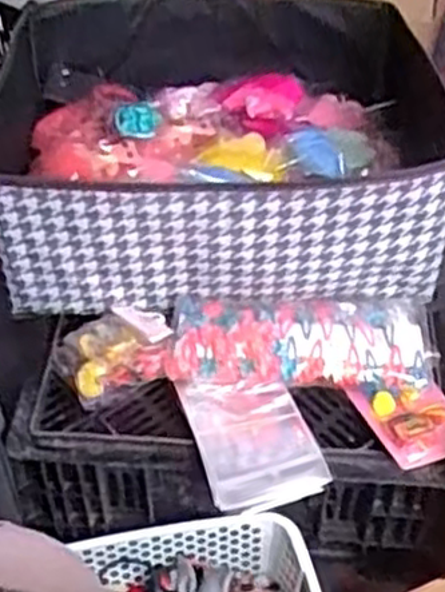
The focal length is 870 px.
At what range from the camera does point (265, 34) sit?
978mm

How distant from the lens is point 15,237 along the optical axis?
766mm

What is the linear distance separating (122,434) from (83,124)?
353 millimetres

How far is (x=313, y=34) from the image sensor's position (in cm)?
97.9

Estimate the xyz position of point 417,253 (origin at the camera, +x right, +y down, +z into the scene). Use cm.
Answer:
(17.8, -3.9, 78.8)

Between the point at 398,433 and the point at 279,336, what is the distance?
0.131m

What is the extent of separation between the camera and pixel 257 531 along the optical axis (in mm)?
807

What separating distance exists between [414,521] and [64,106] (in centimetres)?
54.6

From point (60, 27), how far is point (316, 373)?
47.4 cm

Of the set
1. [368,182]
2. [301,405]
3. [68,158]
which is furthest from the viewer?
[68,158]

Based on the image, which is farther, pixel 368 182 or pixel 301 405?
pixel 301 405

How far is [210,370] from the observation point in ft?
2.511

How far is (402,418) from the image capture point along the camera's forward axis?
29.95 inches

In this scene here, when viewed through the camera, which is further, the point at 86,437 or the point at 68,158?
the point at 68,158

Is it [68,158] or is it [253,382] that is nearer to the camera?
[253,382]

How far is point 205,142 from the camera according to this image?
0.894 metres

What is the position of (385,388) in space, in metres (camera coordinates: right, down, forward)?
(0.141, 0.080, 0.754)

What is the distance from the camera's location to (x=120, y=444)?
757 millimetres

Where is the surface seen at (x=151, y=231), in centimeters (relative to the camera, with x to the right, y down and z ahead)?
(-6.0, -5.5, 74.5)

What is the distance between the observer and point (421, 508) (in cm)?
77.5

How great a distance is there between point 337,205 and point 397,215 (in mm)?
60

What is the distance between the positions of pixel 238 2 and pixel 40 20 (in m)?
0.221

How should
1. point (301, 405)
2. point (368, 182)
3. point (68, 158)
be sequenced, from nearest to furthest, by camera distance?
1. point (368, 182)
2. point (301, 405)
3. point (68, 158)
